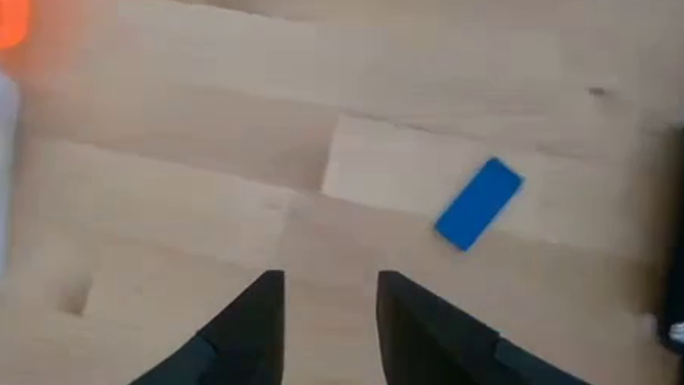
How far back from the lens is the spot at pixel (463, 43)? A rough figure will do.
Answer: Around 275 millimeters
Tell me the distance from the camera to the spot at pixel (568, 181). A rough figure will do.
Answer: Around 269 millimeters
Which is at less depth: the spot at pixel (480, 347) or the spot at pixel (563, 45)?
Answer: The spot at pixel (480, 347)
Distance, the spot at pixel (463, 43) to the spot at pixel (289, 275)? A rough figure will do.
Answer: Around 156 millimeters
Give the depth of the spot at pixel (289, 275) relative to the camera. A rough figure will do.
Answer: Around 269 millimeters
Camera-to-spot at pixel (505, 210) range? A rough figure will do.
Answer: Around 269 millimeters
